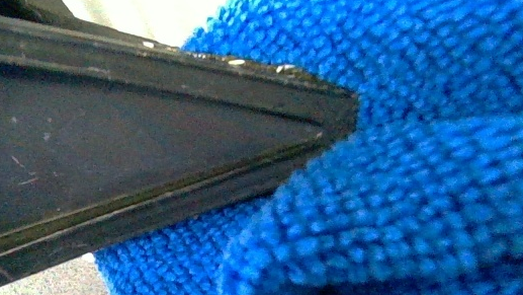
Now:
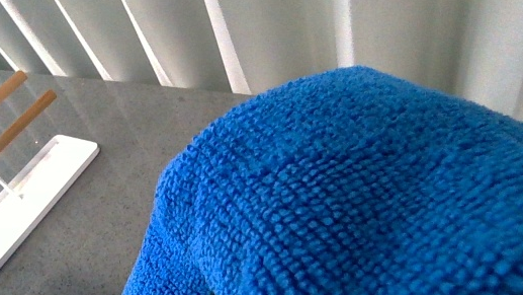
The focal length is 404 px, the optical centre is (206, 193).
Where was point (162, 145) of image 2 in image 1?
hidden
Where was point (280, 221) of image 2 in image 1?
moved
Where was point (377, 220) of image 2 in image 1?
moved
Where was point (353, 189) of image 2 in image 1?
moved
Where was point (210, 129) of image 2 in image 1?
moved
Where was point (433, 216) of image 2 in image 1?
moved
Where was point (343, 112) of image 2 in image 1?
moved
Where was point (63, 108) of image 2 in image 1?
hidden
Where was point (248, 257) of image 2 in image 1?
moved
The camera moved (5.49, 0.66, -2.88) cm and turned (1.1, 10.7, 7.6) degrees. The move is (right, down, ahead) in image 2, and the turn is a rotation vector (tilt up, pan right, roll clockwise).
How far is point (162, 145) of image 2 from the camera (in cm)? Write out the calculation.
Match in image 1: hidden, so can't triangulate
Estimated depth ≈ 58.4 cm
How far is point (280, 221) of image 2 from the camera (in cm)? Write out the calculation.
Match in image 1: it moved, so can't triangulate
Estimated depth ≈ 6.4 cm
